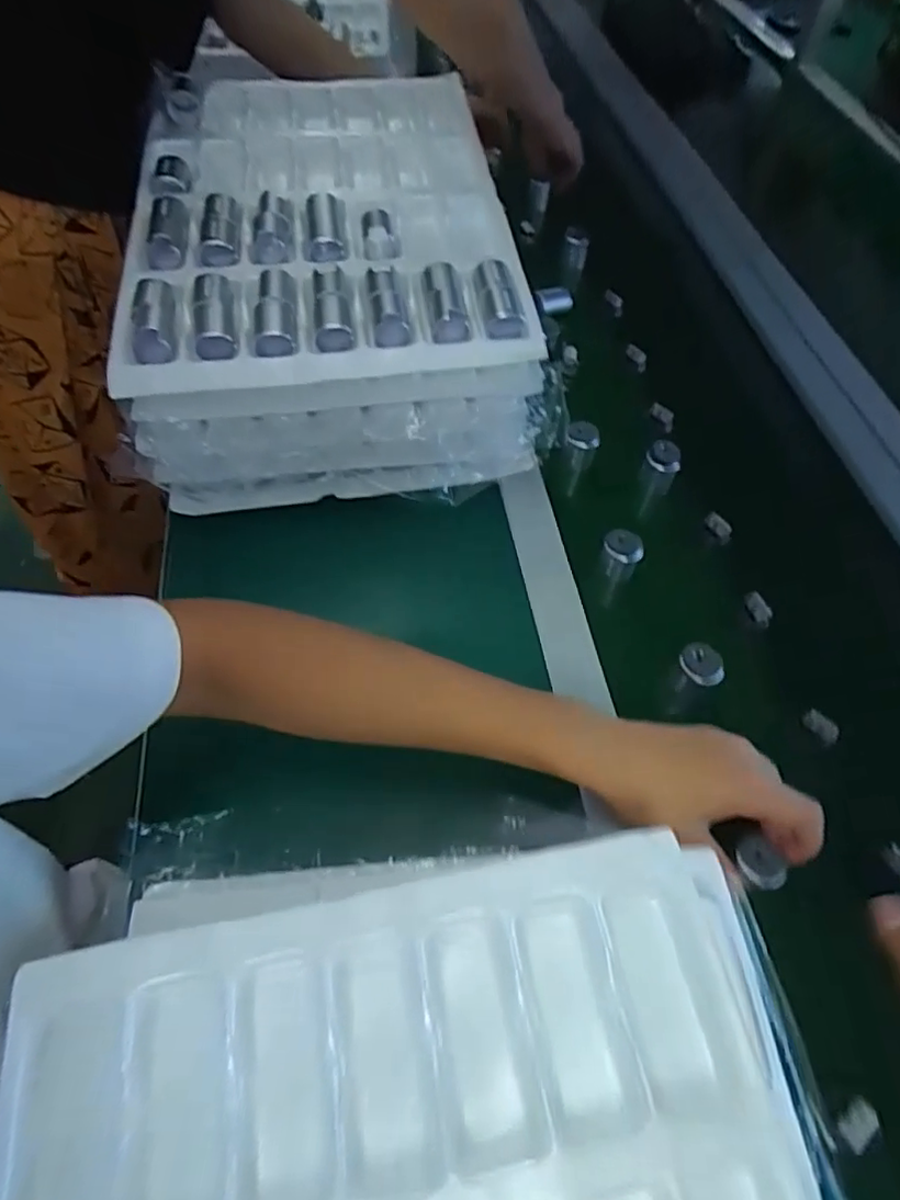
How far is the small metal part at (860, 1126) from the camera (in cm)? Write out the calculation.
Opposite edges: (873, 1107), (841, 1148)
True size ~ 2.8 cm
Size in the image = sqrt((873 - 841)**2 + (1148 - 1107)**2) = 52 px
Focal length ~ 650 px
Depth = focal length * true size / size in the image = 650 * 2.8 / 52 = 35.0 cm
